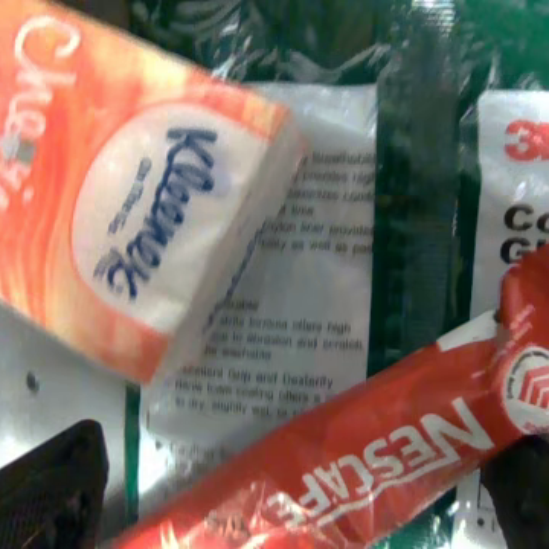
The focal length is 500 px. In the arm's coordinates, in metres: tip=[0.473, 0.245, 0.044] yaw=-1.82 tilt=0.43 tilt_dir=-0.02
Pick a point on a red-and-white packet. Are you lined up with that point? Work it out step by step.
Red-and-white packet: pixel (348, 470)
Where the gripper would land: (289, 450)
Error right in the image ≈ 0.011 m
Error up in the image ≈ 0.001 m
Image right, in the arm's axes = (cos(yaw), sin(yaw)) = (cos(-1.82), sin(-1.82)) = (-0.247, -0.969)
Image up, in the arm's axes = (-sin(yaw), cos(yaw)) = (0.969, -0.247)
Move = error right × image right + error up × image up = 0.011 × (-0.247, -0.969) + 0.001 × (0.969, -0.247) = (-0.002, -0.011) m
Goal = tip + move = (0.473, 0.245) + (-0.002, -0.011) = (0.471, 0.234) m
Distance to move = √((-0.002)² + (-0.011)²) = 0.011 m
Lined up (within 0.02 m)? 0.011 < 0.02, so yes
